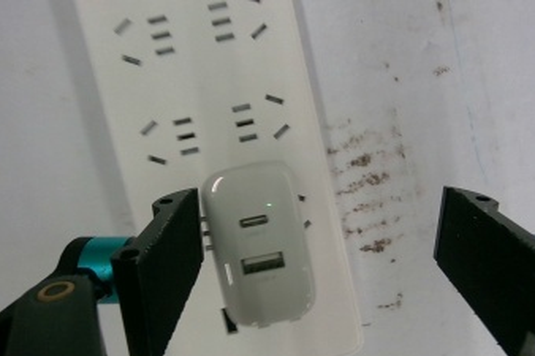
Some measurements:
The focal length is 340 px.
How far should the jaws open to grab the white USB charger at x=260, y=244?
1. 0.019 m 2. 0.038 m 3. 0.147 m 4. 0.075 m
2.
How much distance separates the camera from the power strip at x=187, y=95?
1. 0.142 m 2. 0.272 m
1.
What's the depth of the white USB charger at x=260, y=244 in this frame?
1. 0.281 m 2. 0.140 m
2.
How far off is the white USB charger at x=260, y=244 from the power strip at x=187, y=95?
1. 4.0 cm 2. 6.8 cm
2.
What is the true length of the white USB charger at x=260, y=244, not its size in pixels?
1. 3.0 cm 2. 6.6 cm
2.
